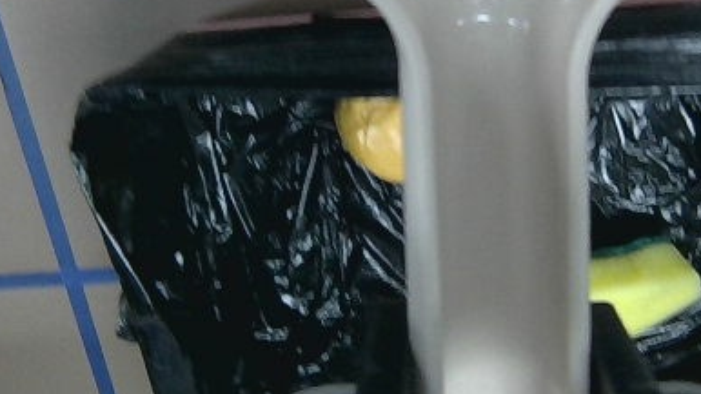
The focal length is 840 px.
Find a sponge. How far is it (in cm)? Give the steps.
Location: (643, 276)
Edge pixels: (621, 247), (663, 321)
Span in pixels = sqrt((663 - 621)^2 + (321 - 247)^2) = 85 px
Real span: about 4.0 cm
Distance from the camera = focal length * real span / span in pixels = 840 * 4.0 / 85 = 39.5 cm
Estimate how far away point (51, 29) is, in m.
0.40
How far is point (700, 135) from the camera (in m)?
0.36
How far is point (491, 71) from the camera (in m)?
0.14
